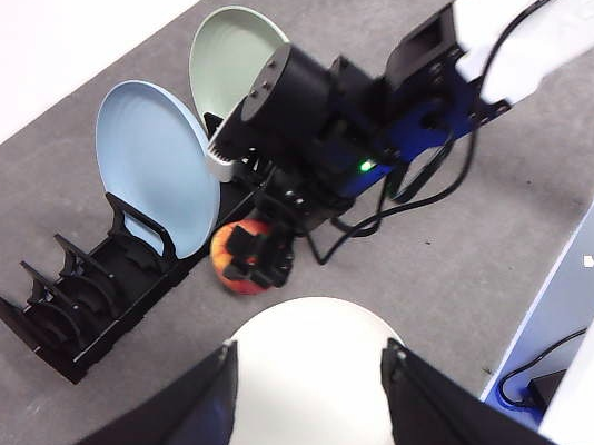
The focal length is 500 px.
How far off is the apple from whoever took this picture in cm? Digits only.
52.7
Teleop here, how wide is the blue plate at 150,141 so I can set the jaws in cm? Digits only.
18.0
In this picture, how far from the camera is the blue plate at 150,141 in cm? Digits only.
57.0
